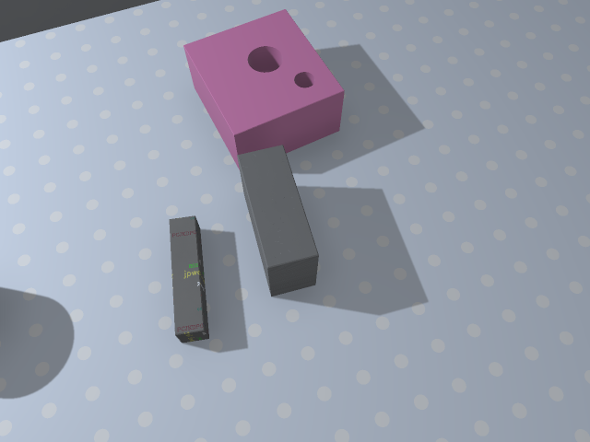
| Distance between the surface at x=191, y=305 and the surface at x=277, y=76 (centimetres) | 24 |
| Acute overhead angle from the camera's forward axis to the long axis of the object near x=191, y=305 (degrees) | 9 |
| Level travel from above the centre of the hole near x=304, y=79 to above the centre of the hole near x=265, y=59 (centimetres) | 5 |
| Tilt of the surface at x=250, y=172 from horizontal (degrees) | 0 |
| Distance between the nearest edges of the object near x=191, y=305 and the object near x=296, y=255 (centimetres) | 5 |
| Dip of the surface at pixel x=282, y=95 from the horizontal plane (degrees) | 0 |
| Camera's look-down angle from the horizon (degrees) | 63 |
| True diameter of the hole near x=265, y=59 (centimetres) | 4 |
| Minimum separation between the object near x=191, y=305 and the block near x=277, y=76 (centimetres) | 8 |
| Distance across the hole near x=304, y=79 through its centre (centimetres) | 2 |
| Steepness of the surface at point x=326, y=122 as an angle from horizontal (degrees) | 90 |
